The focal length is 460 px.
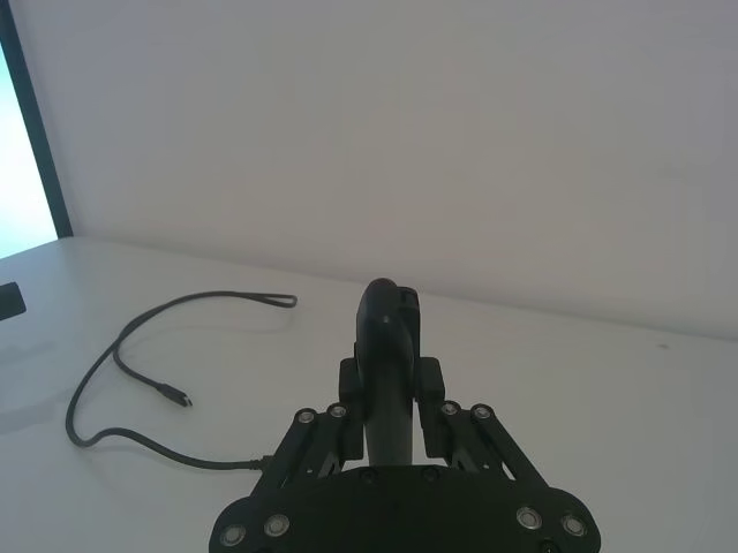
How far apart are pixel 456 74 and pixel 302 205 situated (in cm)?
25.1

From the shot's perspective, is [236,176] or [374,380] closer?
[374,380]

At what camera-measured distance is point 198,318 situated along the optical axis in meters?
0.46

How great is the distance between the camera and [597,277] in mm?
498

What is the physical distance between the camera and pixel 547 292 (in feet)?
1.72

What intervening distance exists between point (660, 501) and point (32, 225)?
97.0 cm

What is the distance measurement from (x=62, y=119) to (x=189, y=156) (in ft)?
0.82

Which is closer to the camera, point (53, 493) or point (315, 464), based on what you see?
point (315, 464)

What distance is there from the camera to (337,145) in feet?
1.79

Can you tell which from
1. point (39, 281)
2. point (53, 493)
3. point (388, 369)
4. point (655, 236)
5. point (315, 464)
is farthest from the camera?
point (39, 281)

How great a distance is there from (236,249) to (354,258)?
0.20m

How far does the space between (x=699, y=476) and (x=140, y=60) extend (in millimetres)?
745

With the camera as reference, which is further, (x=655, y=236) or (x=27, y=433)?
(x=655, y=236)

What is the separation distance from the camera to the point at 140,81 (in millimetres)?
619

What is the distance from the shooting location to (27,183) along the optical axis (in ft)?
2.53

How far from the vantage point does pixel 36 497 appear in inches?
11.75

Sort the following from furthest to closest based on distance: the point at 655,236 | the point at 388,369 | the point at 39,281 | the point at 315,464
the point at 39,281 > the point at 655,236 > the point at 388,369 > the point at 315,464

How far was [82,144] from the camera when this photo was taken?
715 millimetres

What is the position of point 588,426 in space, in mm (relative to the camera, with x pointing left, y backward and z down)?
(-168, -343, 114)

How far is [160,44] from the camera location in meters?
0.58

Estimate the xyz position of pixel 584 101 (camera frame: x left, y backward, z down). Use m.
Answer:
(-0.209, -0.436, -0.170)

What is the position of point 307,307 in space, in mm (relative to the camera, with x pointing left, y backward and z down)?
(63, -476, 32)

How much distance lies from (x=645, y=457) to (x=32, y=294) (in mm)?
639
